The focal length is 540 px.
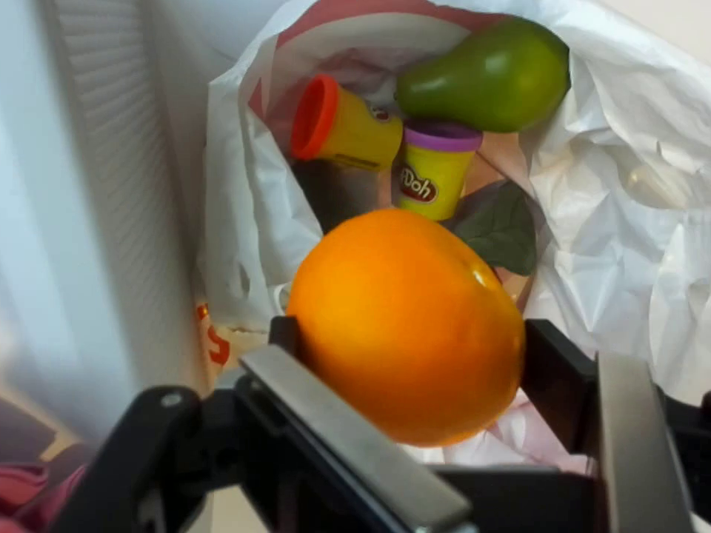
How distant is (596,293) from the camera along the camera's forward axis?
37.4 centimetres

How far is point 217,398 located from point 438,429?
60mm

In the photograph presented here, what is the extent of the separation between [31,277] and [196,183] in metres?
0.16

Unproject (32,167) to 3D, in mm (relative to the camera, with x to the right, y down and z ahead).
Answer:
(-110, -34, 177)

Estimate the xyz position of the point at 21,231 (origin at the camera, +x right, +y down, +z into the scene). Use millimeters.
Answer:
(-120, -13, 186)

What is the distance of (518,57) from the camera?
0.30 meters

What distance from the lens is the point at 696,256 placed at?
29.8cm

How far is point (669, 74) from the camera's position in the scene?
10.30 inches

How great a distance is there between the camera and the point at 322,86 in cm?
32.2

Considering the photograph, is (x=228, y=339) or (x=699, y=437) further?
(x=228, y=339)

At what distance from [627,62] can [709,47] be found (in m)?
0.16

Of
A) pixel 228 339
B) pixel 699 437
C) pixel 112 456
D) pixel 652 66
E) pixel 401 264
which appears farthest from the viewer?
pixel 228 339

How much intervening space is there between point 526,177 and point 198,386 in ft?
0.84

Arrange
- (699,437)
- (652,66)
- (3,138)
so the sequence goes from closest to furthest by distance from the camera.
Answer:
(699,437), (3,138), (652,66)

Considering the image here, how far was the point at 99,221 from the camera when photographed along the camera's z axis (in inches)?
7.49

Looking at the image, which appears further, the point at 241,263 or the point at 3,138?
the point at 241,263

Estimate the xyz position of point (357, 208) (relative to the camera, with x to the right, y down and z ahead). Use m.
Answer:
(0.001, -0.040, 0.373)

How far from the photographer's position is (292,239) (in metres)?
0.27

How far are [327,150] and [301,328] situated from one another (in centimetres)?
19.0

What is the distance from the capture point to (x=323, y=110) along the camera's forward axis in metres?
0.31

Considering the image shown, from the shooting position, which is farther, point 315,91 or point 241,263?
point 315,91

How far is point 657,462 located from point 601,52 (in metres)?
0.24

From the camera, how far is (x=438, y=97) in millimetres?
320
